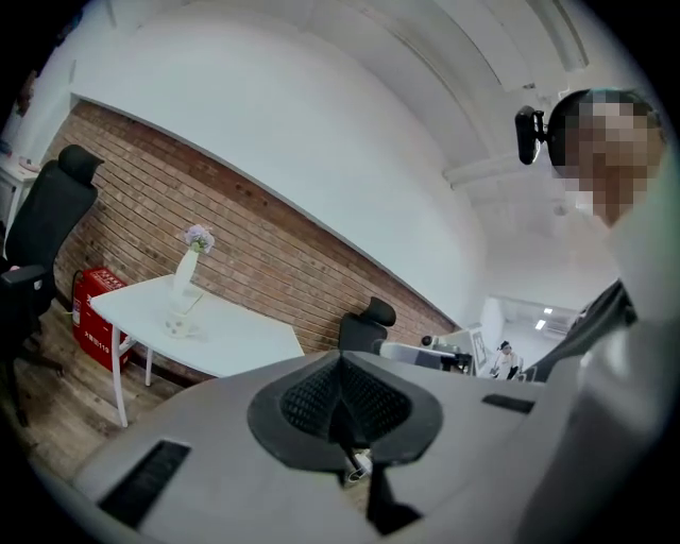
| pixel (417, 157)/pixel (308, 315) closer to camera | Pixel (308, 315) |
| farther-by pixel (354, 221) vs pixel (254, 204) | 17.4 cm |
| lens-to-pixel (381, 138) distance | 108.4 cm |
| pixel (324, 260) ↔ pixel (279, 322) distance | 51.9 cm |
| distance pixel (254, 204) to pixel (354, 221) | 64.1 cm |
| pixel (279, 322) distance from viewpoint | 100.4 cm |
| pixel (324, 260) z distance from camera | 112.0 cm |
